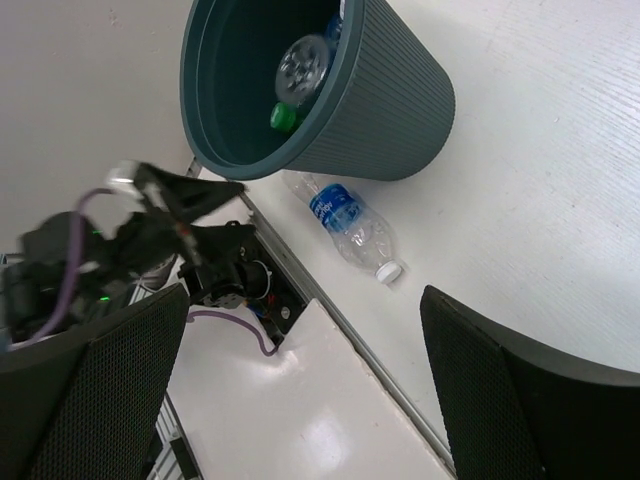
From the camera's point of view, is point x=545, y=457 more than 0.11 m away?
No

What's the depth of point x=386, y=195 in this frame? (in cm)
52.5 cm

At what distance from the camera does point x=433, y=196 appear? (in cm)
48.2 cm

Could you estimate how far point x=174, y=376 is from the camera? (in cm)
88.1 cm

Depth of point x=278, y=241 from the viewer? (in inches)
26.2 in

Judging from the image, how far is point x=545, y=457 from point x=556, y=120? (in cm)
41.7 cm

